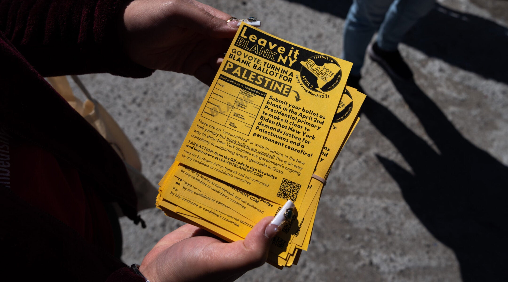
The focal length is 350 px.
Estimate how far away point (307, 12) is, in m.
1.599
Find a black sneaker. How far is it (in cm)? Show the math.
Pixel: (390, 62)
Edge pixels: (369, 46), (412, 78)
Size in pixels = √((412 - 369)² + (78 - 46)²) = 54 px
True size ≈ 22.0 cm
Depth = focal length · true size / size in pixels = 350 · 22.0 / 54 = 142.6 cm
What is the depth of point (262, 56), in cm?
63.6
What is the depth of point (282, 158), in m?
0.605
